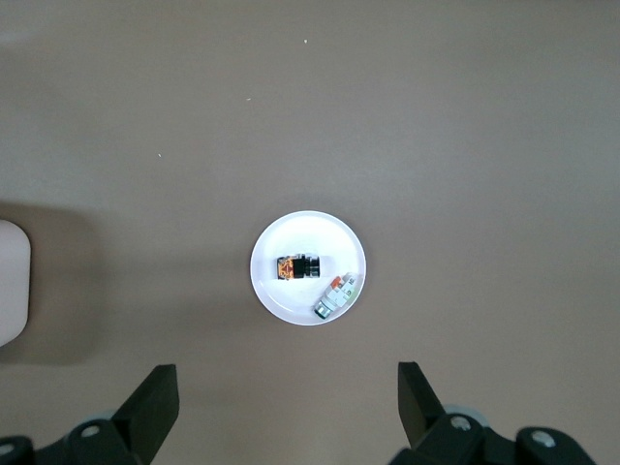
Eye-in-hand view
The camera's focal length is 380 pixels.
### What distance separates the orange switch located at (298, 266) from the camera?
22.9 inches.

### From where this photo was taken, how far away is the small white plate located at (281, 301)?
24.1 inches.

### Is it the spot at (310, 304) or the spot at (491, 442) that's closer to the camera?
The spot at (491, 442).

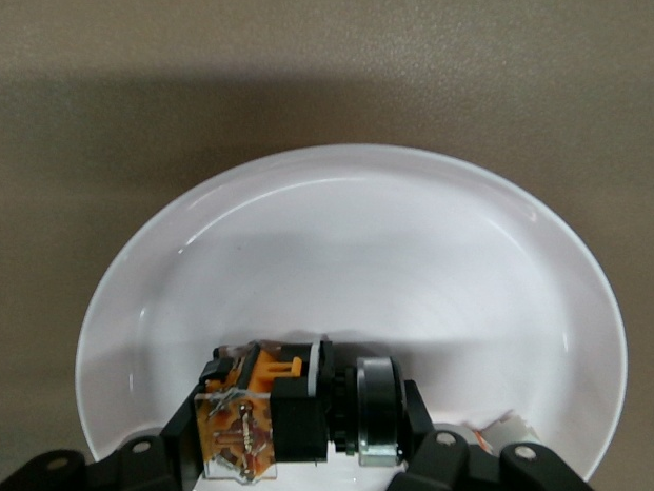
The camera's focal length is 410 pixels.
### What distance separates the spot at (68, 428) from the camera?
6.5 inches.

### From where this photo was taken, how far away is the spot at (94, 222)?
5.3 inches.

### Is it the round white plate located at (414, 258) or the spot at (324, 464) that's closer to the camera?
The round white plate located at (414, 258).

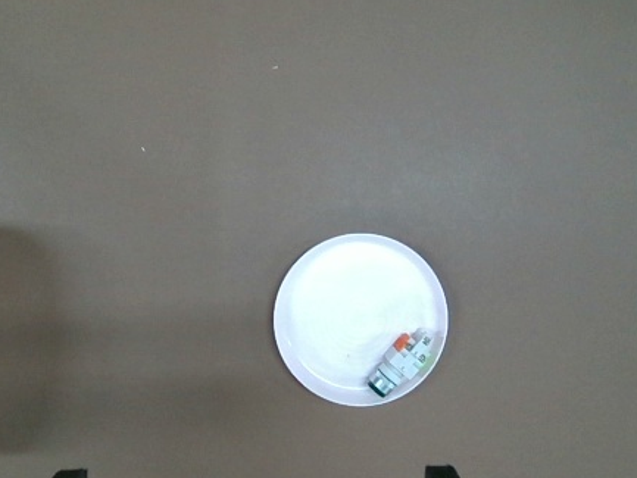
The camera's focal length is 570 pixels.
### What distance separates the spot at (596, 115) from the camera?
24.4 inches.

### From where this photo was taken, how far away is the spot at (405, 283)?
24.2 inches.

